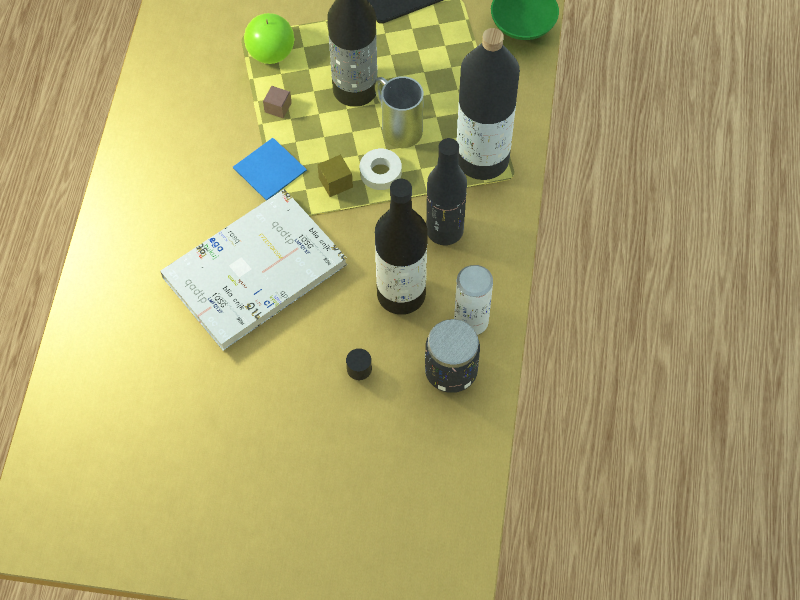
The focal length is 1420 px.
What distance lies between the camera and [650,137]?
3214mm

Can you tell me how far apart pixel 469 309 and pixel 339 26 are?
0.492 metres

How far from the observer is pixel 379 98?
2.337m

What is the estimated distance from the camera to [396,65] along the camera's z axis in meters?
2.412

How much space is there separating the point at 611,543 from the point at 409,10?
109.4 cm

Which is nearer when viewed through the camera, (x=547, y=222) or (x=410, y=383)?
(x=410, y=383)

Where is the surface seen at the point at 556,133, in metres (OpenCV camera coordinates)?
(0.354, -0.377, 3.220)

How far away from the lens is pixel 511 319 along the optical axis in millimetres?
2185

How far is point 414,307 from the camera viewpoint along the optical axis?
7.156 feet

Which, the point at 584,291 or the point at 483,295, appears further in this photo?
the point at 584,291

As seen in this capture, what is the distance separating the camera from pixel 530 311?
300.5 cm

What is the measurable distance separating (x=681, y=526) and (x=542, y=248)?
67.4cm

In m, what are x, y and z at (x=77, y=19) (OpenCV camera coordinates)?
(-0.766, -0.666, 3.379)

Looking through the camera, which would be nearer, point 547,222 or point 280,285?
point 280,285

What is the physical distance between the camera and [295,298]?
219.7 centimetres

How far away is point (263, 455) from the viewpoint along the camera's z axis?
6.826ft

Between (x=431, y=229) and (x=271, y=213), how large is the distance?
0.836 feet
